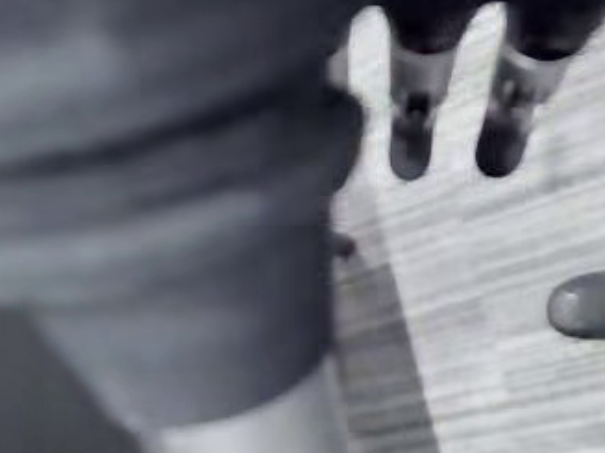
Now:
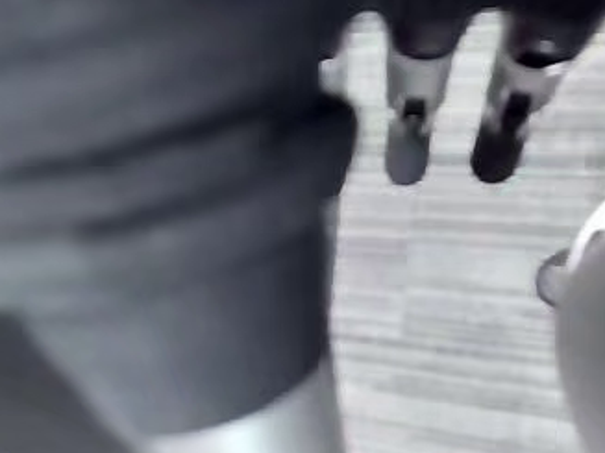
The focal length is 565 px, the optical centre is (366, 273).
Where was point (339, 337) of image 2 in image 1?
[442, 421]
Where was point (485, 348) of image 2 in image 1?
[603, 382]
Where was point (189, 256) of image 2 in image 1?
on the gripper
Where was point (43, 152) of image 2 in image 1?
on the gripper
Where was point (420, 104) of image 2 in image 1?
on the gripper
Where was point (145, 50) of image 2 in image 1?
on the gripper
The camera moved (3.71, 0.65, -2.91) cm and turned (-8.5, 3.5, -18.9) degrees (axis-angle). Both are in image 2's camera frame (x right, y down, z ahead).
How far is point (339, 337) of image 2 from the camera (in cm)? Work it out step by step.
Same point in image 1: (442, 421)
Lens distortion: small
Without the rotation = (442, 421) rotated by (8.5, -3.5, 18.9) degrees = (369, 346)
Shift in x = 369 - 339 = 30 px
Pixels from centre = 369 - 366 = 3 px
Depth = (focal length * move right - pixels from centre * move ahead) / shift = (565 * 3.71 - 3 * (-2.91)) / 30 = (2096.15 - (-8.73)) / 30 = 2104.88 / 30 = 70.2 cm
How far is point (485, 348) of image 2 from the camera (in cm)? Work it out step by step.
Same point in image 1: (603, 382)
Lens distortion: small
Without the rotation = (603, 382) rotated by (8.5, -3.5, 18.9) degrees = (526, 359)
Shift in x = 526 - 485 = 41 px
Pixels from centre = 526 - 366 = 160 px
Depth = (focal length * move right - pixels from centre * move ahead) / shift = (565 * 3.71 - 160 * (-2.91)) / 41 = (2096.15 - (-465.6)) / 41 = 2561.75 / 41 = 62.5 cm
